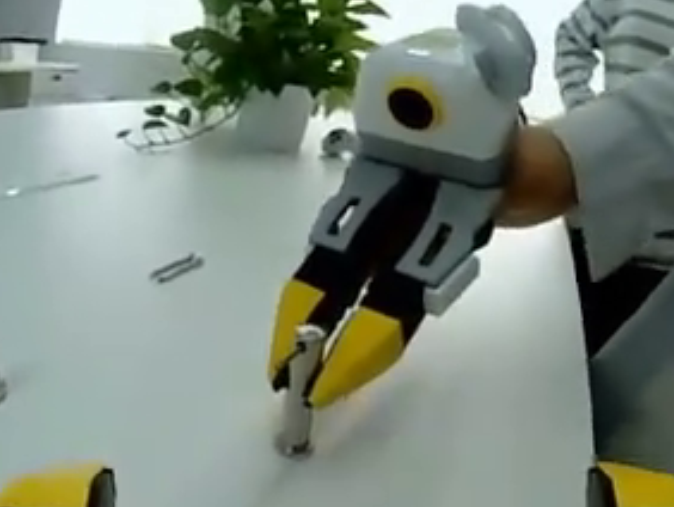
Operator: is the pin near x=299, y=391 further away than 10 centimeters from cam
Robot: yep
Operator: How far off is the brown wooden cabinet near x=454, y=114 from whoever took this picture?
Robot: not in the image
